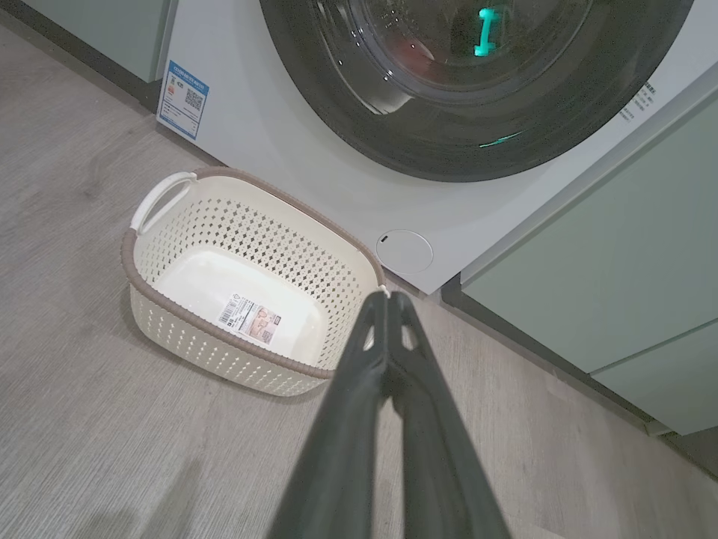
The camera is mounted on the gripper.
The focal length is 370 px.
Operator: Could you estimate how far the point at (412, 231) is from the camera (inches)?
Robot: 26.9 in
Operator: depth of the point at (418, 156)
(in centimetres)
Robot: 52.9 cm
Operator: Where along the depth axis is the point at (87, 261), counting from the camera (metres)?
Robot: 0.524 m
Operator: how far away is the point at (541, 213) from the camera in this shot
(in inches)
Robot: 23.5 in
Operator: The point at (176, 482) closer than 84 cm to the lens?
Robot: yes
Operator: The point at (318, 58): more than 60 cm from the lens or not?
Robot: no
